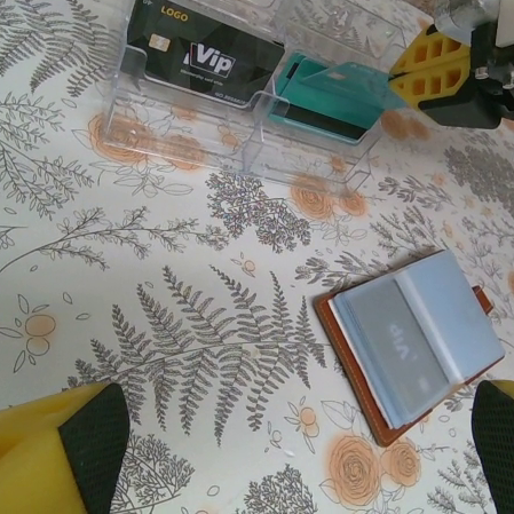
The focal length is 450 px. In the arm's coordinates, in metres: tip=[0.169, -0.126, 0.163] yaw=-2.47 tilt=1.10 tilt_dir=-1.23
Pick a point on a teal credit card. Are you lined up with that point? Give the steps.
Teal credit card: pixel (339, 79)
Going straight down, the gripper lands at: (119, 463)
Gap right in the image ≈ 0.087 m
Gap up in the image ≈ 0.241 m
Image right, in the arm's axes = (cos(yaw), sin(yaw)) = (cos(-2.47), sin(-2.47)) = (-0.783, -0.622)
Image up, in the arm's axes = (-sin(yaw), cos(yaw)) = (0.622, -0.783)
Move = gap right × image right + gap up × image up = 0.087 × (-0.783, -0.622) + 0.241 × (0.622, -0.783) = (0.082, -0.243) m
Goal = tip + move = (0.169, -0.126) + (0.082, -0.243) = (0.251, -0.369) m
Distance to move = √(0.082² + (-0.243)²) = 0.256 m
Lined up (within 0.02 m)? 0.256 ≥ 0.02, so no
